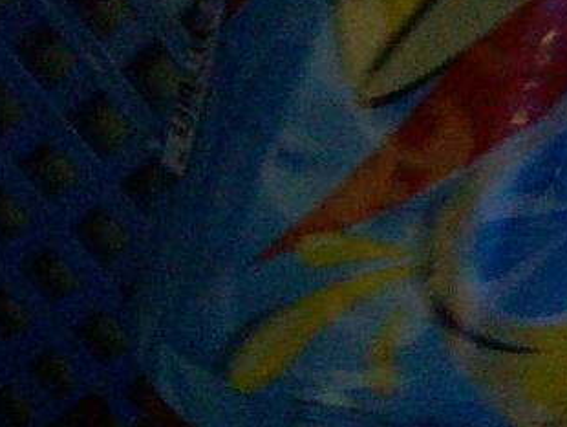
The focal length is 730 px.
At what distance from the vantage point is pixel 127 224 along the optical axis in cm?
14.1

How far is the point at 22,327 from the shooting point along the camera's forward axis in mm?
150

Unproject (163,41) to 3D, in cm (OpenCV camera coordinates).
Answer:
(-2.1, -3.0, 13.3)

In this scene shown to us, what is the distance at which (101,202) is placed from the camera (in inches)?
5.56

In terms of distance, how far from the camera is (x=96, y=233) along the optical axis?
14.3cm

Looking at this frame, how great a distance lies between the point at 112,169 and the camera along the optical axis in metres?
0.14

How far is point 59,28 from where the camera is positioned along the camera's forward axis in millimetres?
137

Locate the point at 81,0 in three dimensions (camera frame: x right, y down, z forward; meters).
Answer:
(-0.036, -0.037, 0.135)

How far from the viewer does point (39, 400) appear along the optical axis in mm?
152

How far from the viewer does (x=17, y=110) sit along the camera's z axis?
0.465 ft

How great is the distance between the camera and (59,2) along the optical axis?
136mm
